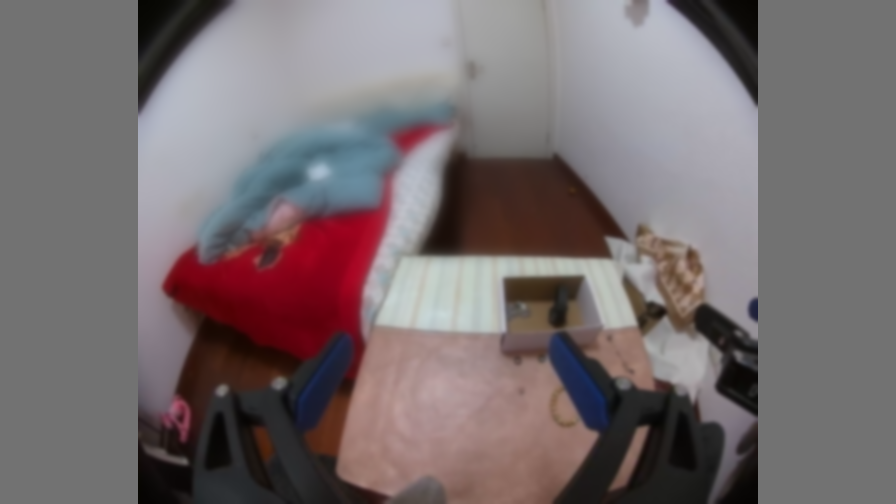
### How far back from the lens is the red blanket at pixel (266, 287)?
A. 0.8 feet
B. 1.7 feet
B. 1.7 feet

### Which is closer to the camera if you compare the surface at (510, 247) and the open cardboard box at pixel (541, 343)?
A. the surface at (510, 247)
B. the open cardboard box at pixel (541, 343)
B. the open cardboard box at pixel (541, 343)

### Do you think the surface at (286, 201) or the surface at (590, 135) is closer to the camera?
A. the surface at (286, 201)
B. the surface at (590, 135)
A. the surface at (286, 201)

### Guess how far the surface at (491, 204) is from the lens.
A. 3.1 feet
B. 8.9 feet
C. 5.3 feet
C. 5.3 feet

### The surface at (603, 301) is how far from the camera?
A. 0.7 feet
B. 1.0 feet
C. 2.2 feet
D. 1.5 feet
D. 1.5 feet

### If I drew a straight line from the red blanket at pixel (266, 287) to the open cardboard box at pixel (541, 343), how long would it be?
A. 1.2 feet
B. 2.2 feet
B. 2.2 feet

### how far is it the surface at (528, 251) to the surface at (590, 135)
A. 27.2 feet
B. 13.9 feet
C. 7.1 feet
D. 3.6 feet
D. 3.6 feet

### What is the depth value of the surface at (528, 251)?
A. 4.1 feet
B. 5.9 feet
A. 4.1 feet

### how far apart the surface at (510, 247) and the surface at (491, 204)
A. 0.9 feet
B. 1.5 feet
B. 1.5 feet

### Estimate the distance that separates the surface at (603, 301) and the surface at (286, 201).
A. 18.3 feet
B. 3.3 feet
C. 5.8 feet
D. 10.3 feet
B. 3.3 feet

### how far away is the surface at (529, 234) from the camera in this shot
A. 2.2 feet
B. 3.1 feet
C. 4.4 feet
C. 4.4 feet

